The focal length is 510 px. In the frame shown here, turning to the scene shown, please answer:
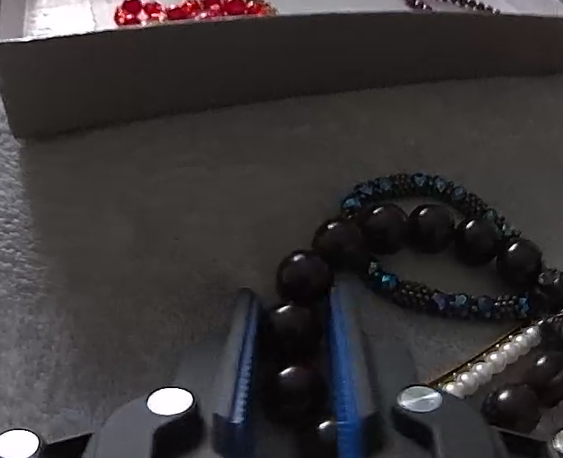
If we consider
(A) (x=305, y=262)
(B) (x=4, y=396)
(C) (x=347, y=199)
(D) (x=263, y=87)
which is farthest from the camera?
(D) (x=263, y=87)

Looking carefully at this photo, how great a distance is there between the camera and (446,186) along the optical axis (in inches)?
6.23

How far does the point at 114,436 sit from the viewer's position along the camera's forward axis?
7.1 cm

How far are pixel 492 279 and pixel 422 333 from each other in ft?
0.102

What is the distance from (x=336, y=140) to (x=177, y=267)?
0.073m

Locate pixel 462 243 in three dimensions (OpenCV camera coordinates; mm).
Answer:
(53, 5, 142)

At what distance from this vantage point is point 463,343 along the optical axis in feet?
0.413

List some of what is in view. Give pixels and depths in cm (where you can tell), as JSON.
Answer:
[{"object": "blue-black beaded bracelet", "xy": [430, 296]}, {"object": "dark purple bead bracelet", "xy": [442, 0]}, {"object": "grey shallow box", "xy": [298, 66], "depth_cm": 16.6}, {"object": "pearl strand", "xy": [496, 362]}]

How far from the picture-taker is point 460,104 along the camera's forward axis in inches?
7.68

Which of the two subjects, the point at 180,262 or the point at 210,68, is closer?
the point at 180,262

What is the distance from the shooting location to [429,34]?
17.6 centimetres

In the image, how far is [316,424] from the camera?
10.1cm

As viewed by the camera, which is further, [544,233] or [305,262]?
[544,233]

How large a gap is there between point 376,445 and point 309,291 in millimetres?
52

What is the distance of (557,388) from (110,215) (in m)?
0.126

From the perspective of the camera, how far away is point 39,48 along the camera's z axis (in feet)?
0.409

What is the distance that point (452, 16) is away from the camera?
17.1 centimetres

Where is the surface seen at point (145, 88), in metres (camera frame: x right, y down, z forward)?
(-0.043, -0.043, 0.151)
